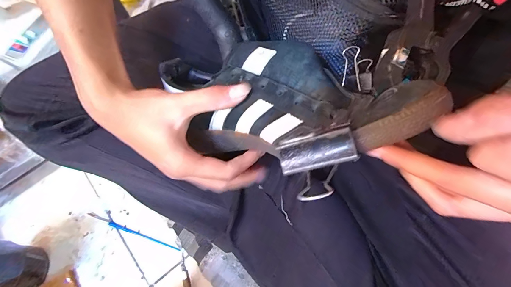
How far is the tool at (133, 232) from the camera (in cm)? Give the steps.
Edges: (87, 213), (178, 250)
True size across the line of sight ≈ 15.0 cm
Apparent size = √((178 − 87)² + (250 − 213)²) = 98 px
Focal length ≈ 270 px
Depth = focal length × true size ÷ apparent size = 270 × 15.0 ÷ 98 = 41.3 cm
